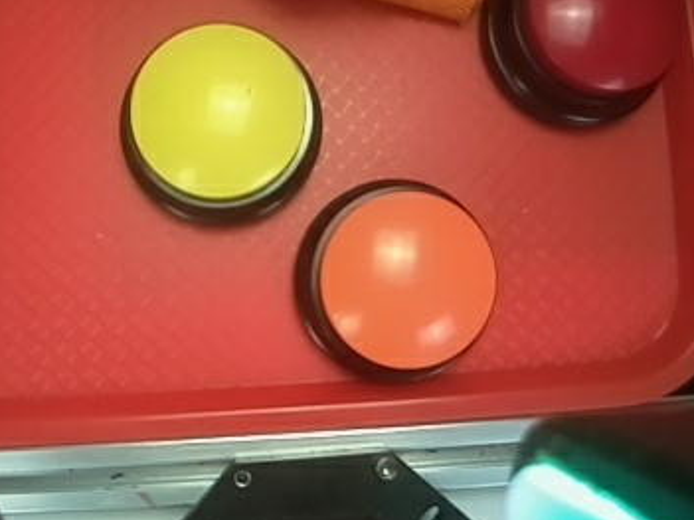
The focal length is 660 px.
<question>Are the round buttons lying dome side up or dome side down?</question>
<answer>They are lying dome side up.</answer>
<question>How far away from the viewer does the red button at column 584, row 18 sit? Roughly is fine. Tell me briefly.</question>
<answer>The red button at column 584, row 18 sits about 27 centimeters away.</answer>
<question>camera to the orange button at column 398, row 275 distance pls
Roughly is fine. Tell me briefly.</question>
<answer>Roughly 26 centimeters.</answer>
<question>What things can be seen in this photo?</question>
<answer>There are yellow, orange and dark red round buttons with dark bases, a red tray, a bit of something orange at the top edge, a silver metal rail, a black bracket with screws, and a dark object with a glowing green-white area.</answer>
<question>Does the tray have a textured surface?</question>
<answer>Yes, its surface has a raised woven-looking pattern.</answer>
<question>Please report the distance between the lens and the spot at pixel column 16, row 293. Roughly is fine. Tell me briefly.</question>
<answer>Around 27 centimeters.</answer>
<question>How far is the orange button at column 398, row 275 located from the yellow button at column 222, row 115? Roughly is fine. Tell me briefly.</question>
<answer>Straight line: 9 centimeters.</answer>
